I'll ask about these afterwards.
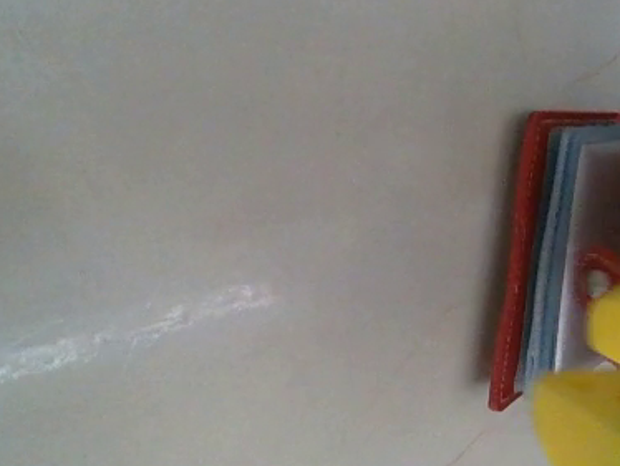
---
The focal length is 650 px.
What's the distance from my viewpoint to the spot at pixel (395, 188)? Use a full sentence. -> Relative to the camera, the spot at pixel (395, 188) sits at a depth of 7.2 in.
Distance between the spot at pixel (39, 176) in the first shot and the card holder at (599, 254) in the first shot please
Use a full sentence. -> The segment joining the spot at pixel (39, 176) in the first shot and the card holder at (599, 254) in the first shot has a length of 7.2 in.
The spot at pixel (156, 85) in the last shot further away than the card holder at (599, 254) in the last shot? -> No
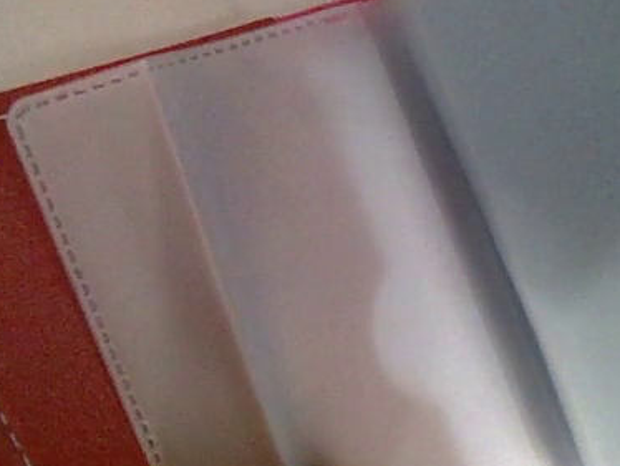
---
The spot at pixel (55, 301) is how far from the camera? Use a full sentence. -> The spot at pixel (55, 301) has a depth from the camera of 3.4 in.
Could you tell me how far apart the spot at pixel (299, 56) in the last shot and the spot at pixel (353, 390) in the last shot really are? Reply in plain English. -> Straight-line distance, the spot at pixel (299, 56) in the last shot to the spot at pixel (353, 390) in the last shot: 2.1 in.
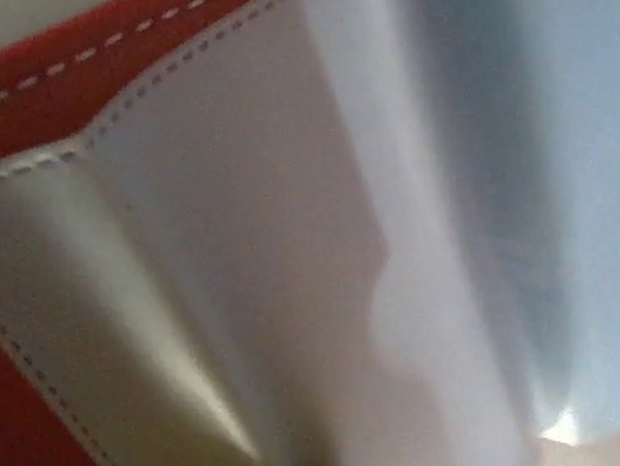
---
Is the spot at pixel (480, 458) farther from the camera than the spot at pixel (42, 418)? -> Yes
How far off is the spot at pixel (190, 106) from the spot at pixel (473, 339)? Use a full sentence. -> From the spot at pixel (473, 339) to the spot at pixel (190, 106) it is 2.4 in.
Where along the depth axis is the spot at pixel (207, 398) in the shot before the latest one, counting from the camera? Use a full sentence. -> The estimated depth of the spot at pixel (207, 398) in the shot before the latest one from the camera is 3.6 in.
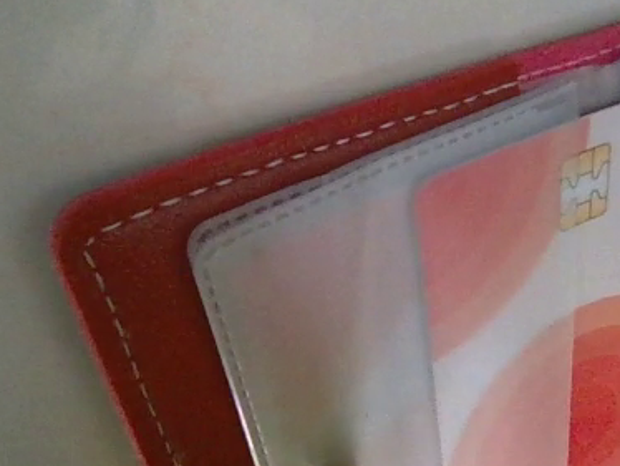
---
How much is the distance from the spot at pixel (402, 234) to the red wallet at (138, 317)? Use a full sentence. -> The direct distance between the spot at pixel (402, 234) and the red wallet at (138, 317) works out to 1.3 in.
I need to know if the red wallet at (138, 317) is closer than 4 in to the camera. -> Yes
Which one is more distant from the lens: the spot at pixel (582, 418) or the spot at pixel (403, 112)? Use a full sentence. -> Of the spot at pixel (582, 418) and the spot at pixel (403, 112), the one with the larger depth is the spot at pixel (582, 418).
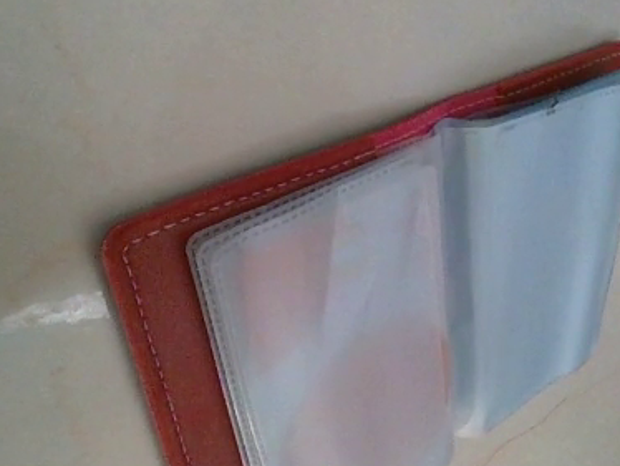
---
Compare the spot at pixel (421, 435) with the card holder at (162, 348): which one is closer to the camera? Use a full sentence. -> In the comparison between the spot at pixel (421, 435) and the card holder at (162, 348), the closer to the camera is the card holder at (162, 348).
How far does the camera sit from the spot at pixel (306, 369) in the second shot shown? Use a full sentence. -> The z-distance from the camera to the spot at pixel (306, 369) in the second shot shown is 3.8 in.
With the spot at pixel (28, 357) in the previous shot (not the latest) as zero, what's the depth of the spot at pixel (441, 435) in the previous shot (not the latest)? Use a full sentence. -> Taking the spot at pixel (28, 357) in the previous shot (not the latest) as the reference, the spot at pixel (441, 435) in the previous shot (not the latest) is farther away by 1.1 in.
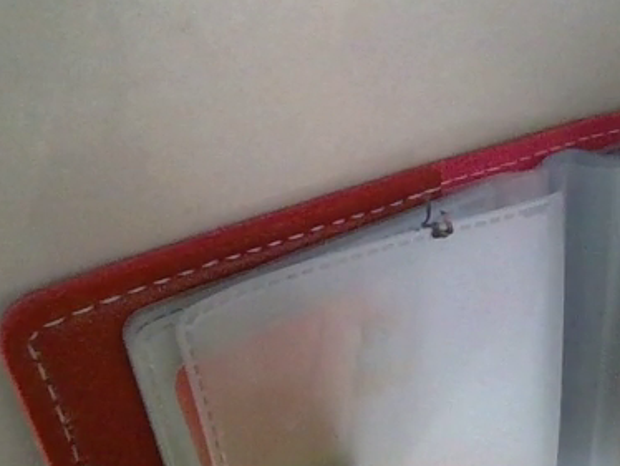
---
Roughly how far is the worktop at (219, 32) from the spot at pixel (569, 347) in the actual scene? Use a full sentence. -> The distance of the worktop at (219, 32) from the spot at pixel (569, 347) is about 2.8 in.
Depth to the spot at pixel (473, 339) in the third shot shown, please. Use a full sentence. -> From the lens, the spot at pixel (473, 339) in the third shot shown is about 4.2 in away.
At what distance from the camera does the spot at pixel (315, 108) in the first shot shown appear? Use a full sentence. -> Seen from the camera, the spot at pixel (315, 108) in the first shot shown lies at a depth of 6.3 in.
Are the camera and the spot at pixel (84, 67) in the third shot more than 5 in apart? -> No
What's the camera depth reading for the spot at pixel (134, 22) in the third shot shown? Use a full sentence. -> From the lens, the spot at pixel (134, 22) in the third shot shown is about 2.8 in away.
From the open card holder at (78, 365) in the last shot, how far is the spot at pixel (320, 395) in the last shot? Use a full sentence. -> The actual distance between the open card holder at (78, 365) in the last shot and the spot at pixel (320, 395) in the last shot is close to 1.2 in.
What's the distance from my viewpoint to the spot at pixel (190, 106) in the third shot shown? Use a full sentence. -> The spot at pixel (190, 106) in the third shot shown is at a depth of 3.0 in.
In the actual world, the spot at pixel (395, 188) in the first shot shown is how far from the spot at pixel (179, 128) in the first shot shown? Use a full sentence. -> From the spot at pixel (395, 188) in the first shot shown to the spot at pixel (179, 128) in the first shot shown it is 2.6 in.
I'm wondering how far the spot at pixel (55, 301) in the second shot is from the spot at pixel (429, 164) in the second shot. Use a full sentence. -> As the crow flies, the spot at pixel (429, 164) in the second shot to the spot at pixel (55, 301) in the second shot is 2.3 in.
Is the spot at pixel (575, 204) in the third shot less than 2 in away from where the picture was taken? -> No
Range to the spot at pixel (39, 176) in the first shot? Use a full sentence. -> The camera sees the spot at pixel (39, 176) in the first shot at a depth of 4.9 in.
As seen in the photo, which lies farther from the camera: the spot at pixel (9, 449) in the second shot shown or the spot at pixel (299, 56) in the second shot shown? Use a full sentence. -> Of the pair the spot at pixel (9, 449) in the second shot shown and the spot at pixel (299, 56) in the second shot shown, the one farther out is the spot at pixel (299, 56) in the second shot shown.
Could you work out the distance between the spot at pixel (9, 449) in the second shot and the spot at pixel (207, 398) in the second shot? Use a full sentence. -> The real-world distance between the spot at pixel (9, 449) in the second shot and the spot at pixel (207, 398) in the second shot is approximately 1.0 in.
